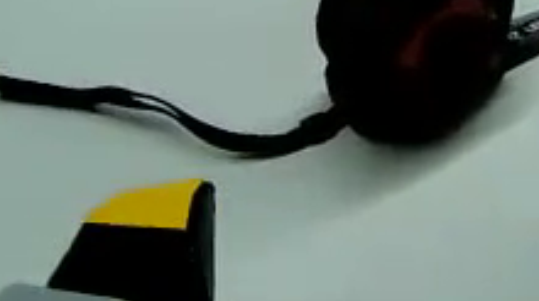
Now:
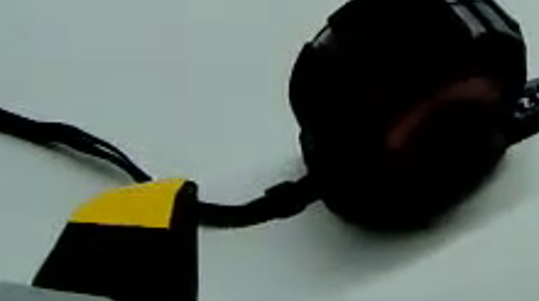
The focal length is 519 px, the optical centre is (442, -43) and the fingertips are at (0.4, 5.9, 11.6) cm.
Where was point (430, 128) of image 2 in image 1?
[435, 43]
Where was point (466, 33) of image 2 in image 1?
out of view
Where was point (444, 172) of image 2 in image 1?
[450, 88]
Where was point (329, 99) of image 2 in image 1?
[349, 26]
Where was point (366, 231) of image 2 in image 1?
[387, 145]
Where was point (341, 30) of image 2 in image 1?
out of view
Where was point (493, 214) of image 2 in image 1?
[496, 127]
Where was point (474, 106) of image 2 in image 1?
[472, 22]
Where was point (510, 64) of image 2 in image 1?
out of view
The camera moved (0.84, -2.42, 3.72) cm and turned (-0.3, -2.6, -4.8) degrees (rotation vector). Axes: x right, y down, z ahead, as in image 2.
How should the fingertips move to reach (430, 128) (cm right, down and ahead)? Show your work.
Match in image 1: (435, 43)
Lens distortion: too large to triangulate
Estimated depth ≈ 16.5 cm
Right of the camera ≈ -0.4 cm
Down from the camera ≈ 5.7 cm
Offset = (right, down, depth) − fingertips = (-0.4, 5.7, 16.5) − (0.4, 5.9, 11.6) = (-0.8, -0.2, 4.9) cm
Between the fingers? no
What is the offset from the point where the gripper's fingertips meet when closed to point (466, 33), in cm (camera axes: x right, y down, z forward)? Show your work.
Match in image 1: out of view, so can't triangulate
Estimated depth ≈ 15.8 cm
Right of the camera = (x − centre x) × depth ÷ focal length = (466 − 442) × 15.8 ÷ 519 = 0.7 cm
Down from the camera = (y − centre y) × depth ÷ focal length = (33 − (-43)) × 15.8 ÷ 519 = 2.3 cm
Offset = (right, down, depth) − fingertips = (0.7, 2.3, 15.8) − (0.4, 5.9, 11.6) = (0.3, -3.6, 4.2) cm
Between the fingers? no
